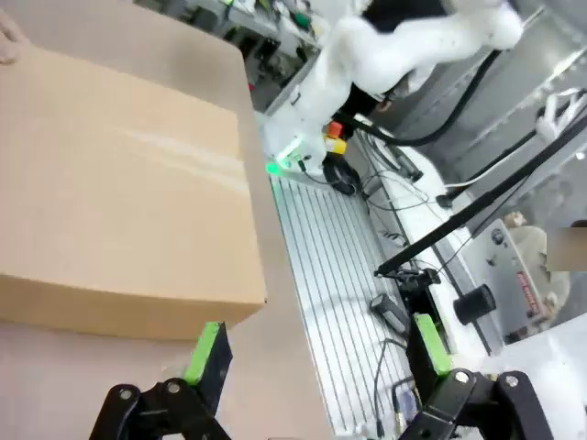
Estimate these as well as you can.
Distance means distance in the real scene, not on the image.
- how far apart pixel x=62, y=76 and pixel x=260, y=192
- 32.8 cm.
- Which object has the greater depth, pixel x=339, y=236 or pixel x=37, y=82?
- Pixel x=339, y=236.
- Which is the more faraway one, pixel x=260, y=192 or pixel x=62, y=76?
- Pixel x=260, y=192.
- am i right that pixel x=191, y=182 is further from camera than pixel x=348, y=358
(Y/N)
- N.
